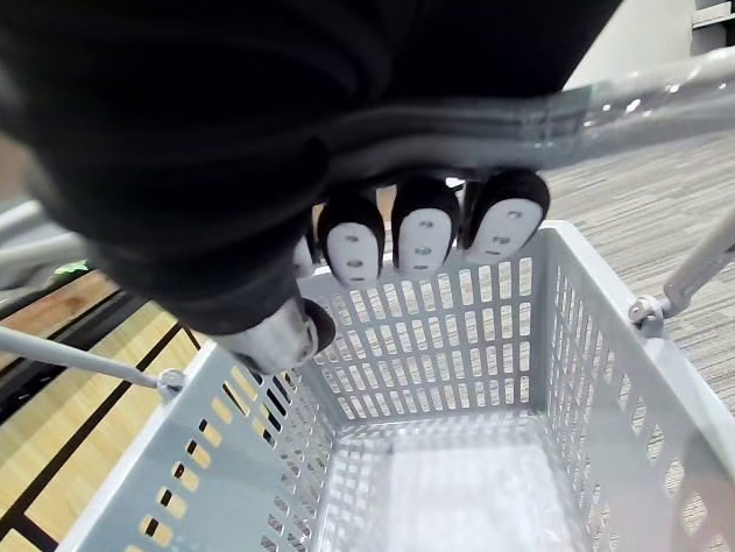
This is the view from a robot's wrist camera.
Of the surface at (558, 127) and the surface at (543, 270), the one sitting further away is the surface at (543, 270).
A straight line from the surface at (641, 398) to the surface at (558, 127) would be 5 in long.
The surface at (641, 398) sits 5 in from the camera.
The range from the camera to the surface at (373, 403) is 14 in.
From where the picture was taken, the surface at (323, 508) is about 12 in away.
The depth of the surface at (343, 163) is 3 in.
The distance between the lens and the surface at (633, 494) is 6 in.
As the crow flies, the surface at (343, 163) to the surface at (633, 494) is 7 in.
